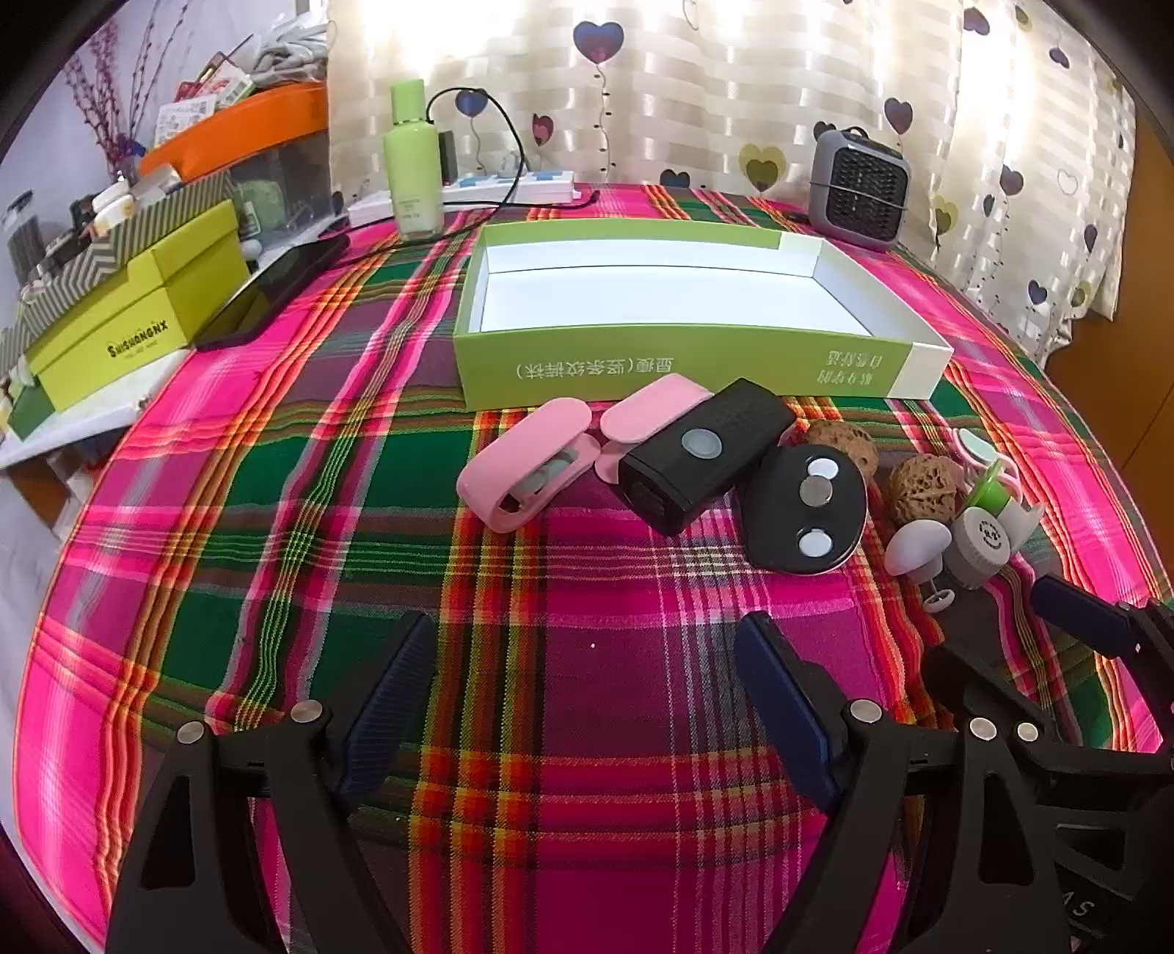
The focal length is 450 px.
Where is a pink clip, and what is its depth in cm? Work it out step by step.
Location: (544, 452)
Endpoints: (474, 512), (590, 410)
Size in the image = sqrt((590 - 474)**2 + (512 - 410)**2) = 154 px
Real size ~ 4.7 cm
Depth = focal length * real size / size in the image = 450 * 4.7 / 154 = 13.7 cm
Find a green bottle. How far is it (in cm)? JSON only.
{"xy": [413, 140], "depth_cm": 26.2}
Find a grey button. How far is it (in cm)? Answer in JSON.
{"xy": [698, 442], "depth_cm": 13.6}
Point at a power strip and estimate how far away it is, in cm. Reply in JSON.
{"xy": [536, 187], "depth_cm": 38.1}
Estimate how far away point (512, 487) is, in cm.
12.7
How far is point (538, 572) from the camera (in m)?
0.13
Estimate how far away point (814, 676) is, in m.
0.08
